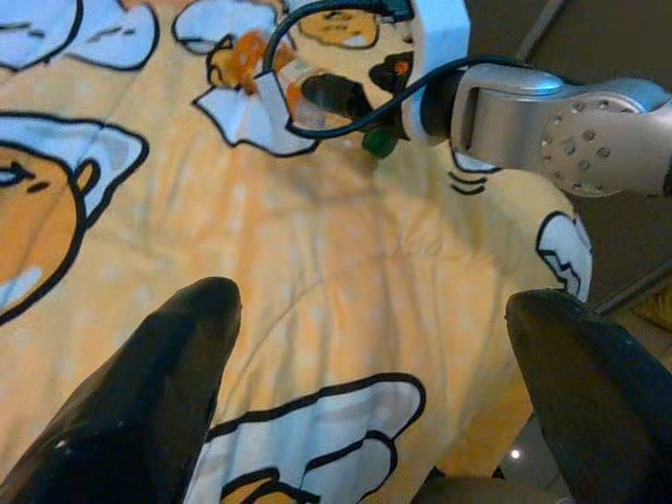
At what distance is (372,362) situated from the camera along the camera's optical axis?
0.28 meters

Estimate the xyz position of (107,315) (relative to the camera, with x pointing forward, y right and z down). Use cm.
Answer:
(22.8, -12.3, 3.3)

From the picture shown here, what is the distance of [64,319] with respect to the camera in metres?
0.22

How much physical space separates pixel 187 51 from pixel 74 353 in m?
0.27

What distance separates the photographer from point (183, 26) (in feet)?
1.27

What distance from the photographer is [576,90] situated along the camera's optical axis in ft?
0.76

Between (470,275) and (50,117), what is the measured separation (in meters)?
0.32

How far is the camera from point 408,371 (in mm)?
288

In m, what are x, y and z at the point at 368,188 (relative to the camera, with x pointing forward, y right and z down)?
(0.341, 0.023, -0.052)

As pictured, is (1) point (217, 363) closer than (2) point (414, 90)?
Yes

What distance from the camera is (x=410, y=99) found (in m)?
0.29

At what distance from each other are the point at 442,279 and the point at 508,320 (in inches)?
8.72

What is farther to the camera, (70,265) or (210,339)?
(70,265)

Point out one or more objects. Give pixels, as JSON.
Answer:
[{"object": "bottle", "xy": [289, 89]}]

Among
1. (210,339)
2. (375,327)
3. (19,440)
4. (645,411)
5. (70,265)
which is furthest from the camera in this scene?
(375,327)

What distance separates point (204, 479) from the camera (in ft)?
0.70

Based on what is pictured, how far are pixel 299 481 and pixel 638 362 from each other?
0.22 meters

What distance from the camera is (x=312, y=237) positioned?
11.79 inches
